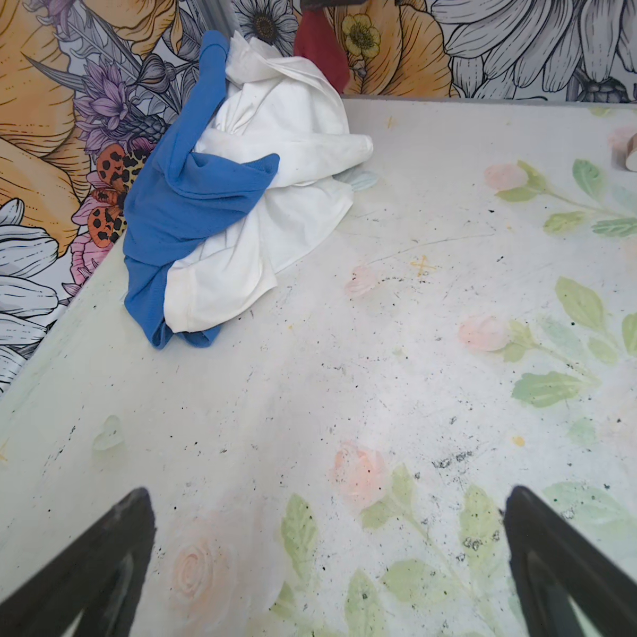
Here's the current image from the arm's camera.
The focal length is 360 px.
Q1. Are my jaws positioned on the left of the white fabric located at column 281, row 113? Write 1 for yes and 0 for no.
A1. 0

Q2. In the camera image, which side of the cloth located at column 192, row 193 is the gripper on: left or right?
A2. Right.

